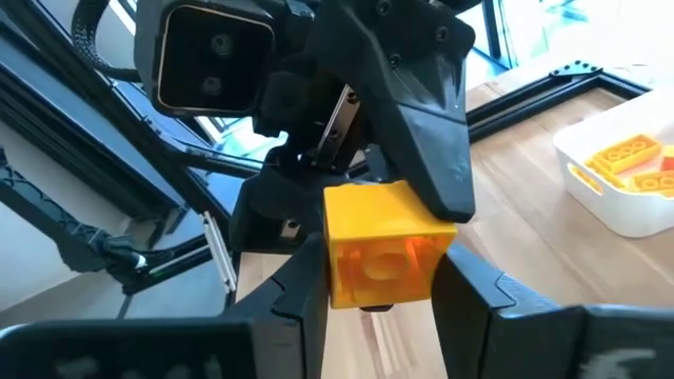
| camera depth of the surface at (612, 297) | 35 cm |
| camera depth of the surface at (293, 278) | 7 cm |
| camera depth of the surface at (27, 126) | 210 cm |
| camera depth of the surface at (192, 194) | 60 cm |
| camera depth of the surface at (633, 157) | 43 cm |
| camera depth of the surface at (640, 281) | 35 cm |
